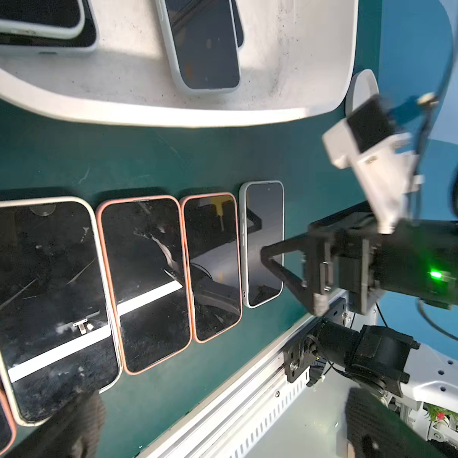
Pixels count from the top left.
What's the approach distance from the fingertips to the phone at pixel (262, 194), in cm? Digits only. 25.0
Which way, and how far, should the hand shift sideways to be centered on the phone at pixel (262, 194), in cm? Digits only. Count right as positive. +4.5
